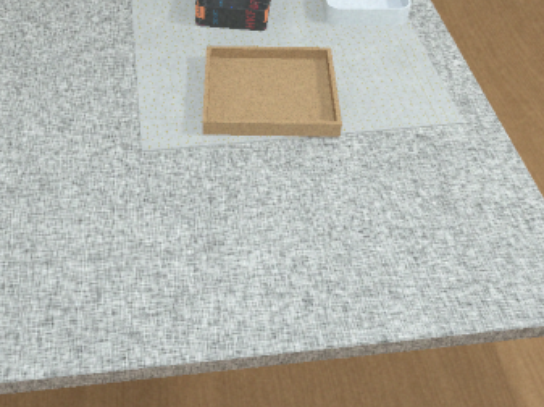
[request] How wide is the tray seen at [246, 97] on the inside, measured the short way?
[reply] 14.9cm
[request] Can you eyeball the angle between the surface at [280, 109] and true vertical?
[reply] 90°
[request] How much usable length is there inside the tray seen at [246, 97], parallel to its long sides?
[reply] 16.7cm
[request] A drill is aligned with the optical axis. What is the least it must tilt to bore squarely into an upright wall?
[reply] 49°
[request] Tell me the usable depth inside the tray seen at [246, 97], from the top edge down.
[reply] 1.7cm
